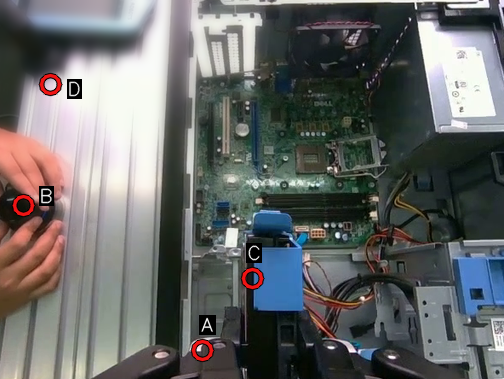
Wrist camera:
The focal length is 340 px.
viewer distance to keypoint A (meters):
0.109
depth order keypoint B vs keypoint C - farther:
keypoint B
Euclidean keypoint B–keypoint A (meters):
0.410
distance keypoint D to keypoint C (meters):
0.527
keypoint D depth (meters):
0.509
